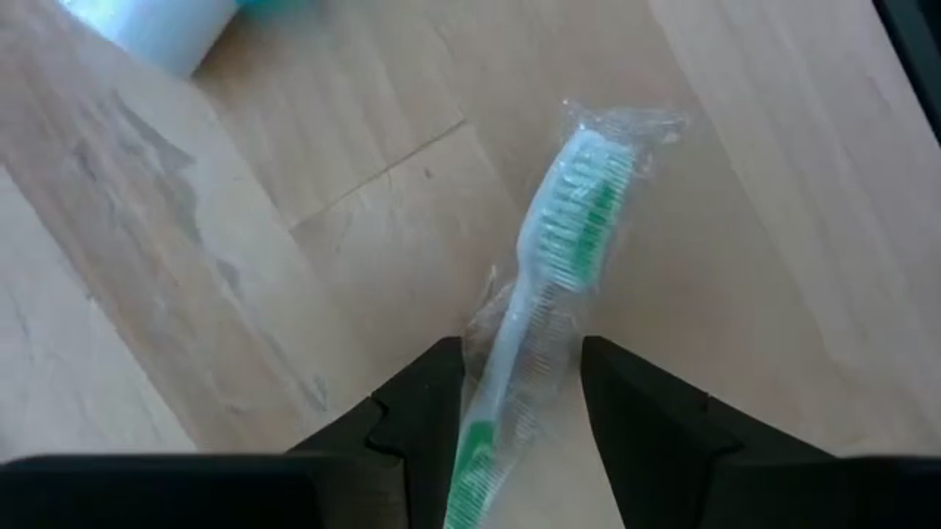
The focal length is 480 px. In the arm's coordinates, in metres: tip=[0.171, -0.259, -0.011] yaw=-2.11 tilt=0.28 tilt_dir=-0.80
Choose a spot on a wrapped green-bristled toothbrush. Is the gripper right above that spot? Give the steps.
Wrapped green-bristled toothbrush: at (566, 252)
Where the gripper would land: (518, 352)
Offset right in the image ≈ 0.009 m
Offset up in the image ≈ 0.024 m
Image right, in the arm's axes = (cos(yaw), sin(yaw)) = (cos(-2.11), sin(-2.11)) = (-0.513, -0.858)
Image up, in the arm's axes = (-sin(yaw), cos(yaw)) = (0.858, -0.513)
Move = offset right * image right + offset up * image up = 0.009 * (-0.513, -0.858) + 0.024 * (0.858, -0.513) = (0.016, -0.020) m
Goal = tip + move = (0.171, -0.259) + (0.016, -0.020) = (0.187, -0.279) m
Distance to move = sqrt(0.016^2 + (-0.020)^2) = 0.026 m
Lined up (within 0.02 m)? 0.026 >= 0.02, so no
